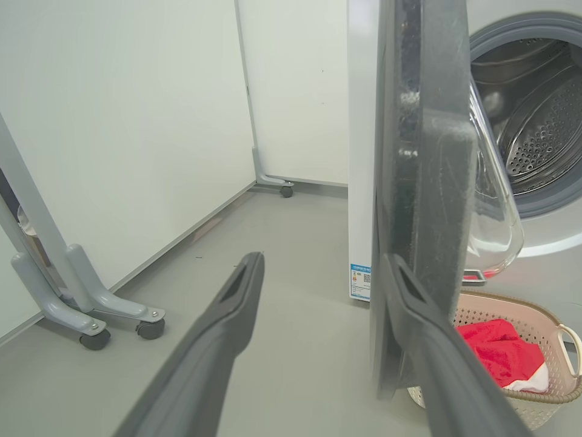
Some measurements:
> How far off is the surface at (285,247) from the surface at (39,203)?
57.9 cm
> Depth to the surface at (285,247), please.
93.1 cm
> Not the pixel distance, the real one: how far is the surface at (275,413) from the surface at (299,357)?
11.8 cm
